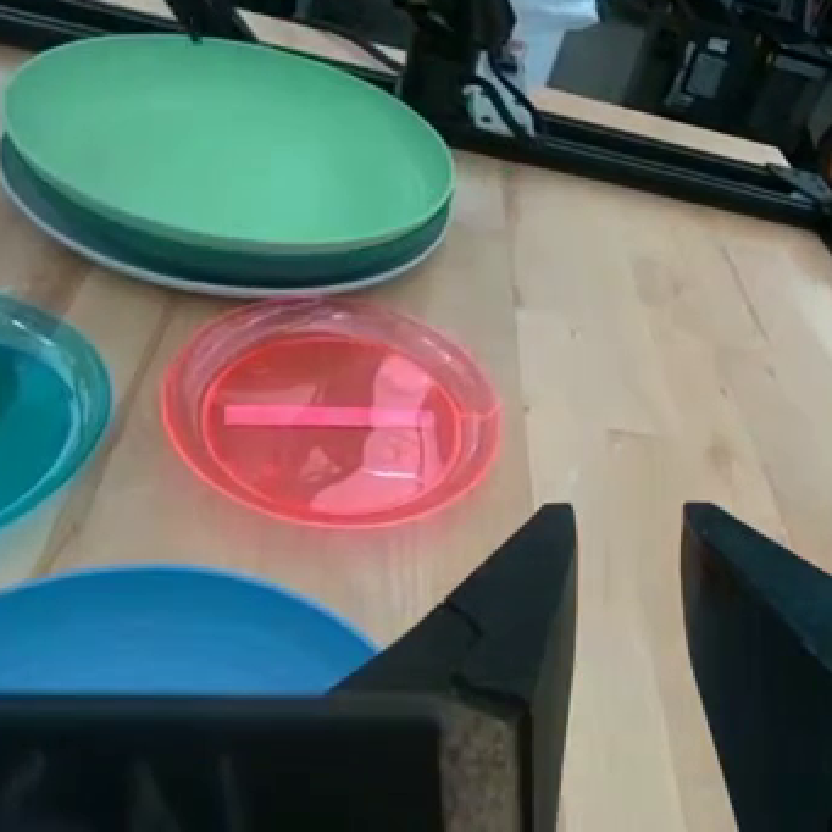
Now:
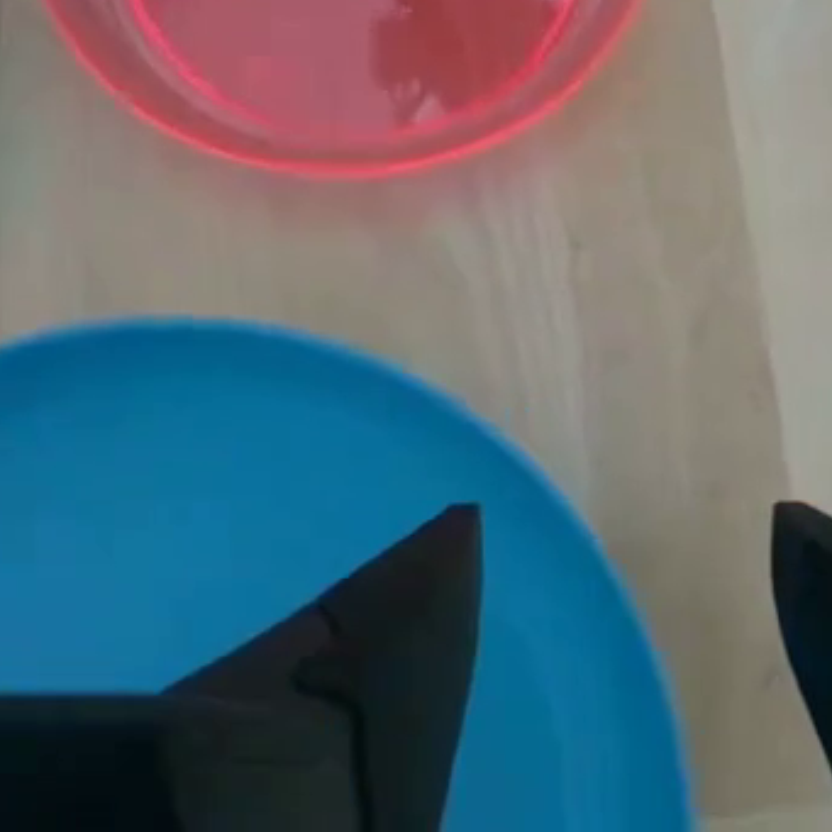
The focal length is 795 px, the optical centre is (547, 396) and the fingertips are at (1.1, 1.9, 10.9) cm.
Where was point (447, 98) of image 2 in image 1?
[372, 498]
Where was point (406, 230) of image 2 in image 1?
[340, 563]
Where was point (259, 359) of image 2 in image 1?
[247, 599]
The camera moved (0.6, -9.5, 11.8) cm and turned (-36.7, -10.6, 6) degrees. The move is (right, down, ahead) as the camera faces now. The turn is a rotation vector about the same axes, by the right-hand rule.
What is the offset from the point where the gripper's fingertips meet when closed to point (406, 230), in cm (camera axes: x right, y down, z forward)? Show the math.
Same point in image 1: (340, 563)
Lens distortion: small
With the camera's turn undone = (340, 563) rotated by (36.7, 10.6, -6) degrees = (478, 45)
Parallax in y = 45 - 230 = -185 px
Pixels from centre = 45 - 396 = -351 px
Depth = (focal length × move down - pixels from centre × move ahead) / parallax = (795 × (-9.5) - (-351) × 11.8) / (-185) = (-7552.5 - (-4141.8)) / (-185) = -3410.7 / (-185) = 18.4 cm
Right of the camera = (x - centre x) × depth / focal length = (406 - 547) × 18.4 / 795 = -3.3 cm
Down from the camera = (y - centre y) × depth / focal length = (230 - 396) × 18.4 / 795 = -3.8 cm
From the fingertips = (right, down, depth) - fingertips = (-3.3, -3.8, 18.4) - (1.1, 1.9, 10.9) = (-4.4, -5.7, 7.5) cm
Between the fingers? no
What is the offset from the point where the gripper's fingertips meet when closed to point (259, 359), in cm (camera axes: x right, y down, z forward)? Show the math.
Same point in image 1: (247, 599)
Lens distortion: small
With the camera's turn undone = (247, 599) rotated by (36.7, 10.6, -6) degrees = (397, 95)
Parallax in y = 95 - 359 = -264 px
Pixels from centre = 95 - 396 = -301 px
Depth = (focal length × move down - pixels from centre × move ahead) / parallax = (795 × (-9.5) - (-301) × 11.8) / (-264) = (-7552.5 - (-3551.8)) / (-264) = -4000.7 / (-264) = 15.2 cm
Right of the camera = (x - centre x) × depth / focal length = (259 - 547) × 15.2 / 795 = -5.5 cm
Down from the camera = (y - centre y) × depth / focal length = (359 - 396) × 15.2 / 795 = -0.7 cm
From the fingertips = (right, down, depth) - fingertips = (-5.5, -0.7, 15.2) - (1.1, 1.9, 10.9) = (-6.6, -2.6, 4.3) cm
Between the fingers? no
